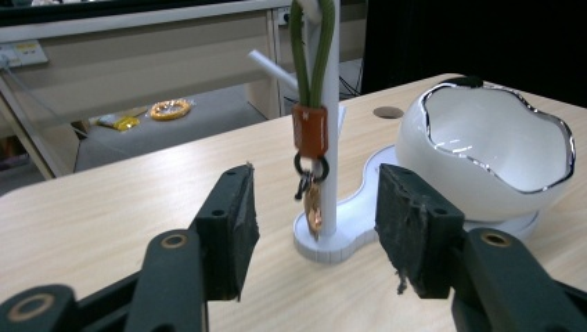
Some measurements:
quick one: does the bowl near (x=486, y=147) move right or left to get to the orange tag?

left

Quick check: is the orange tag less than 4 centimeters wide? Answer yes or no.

yes

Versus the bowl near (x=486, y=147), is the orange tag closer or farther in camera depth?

closer

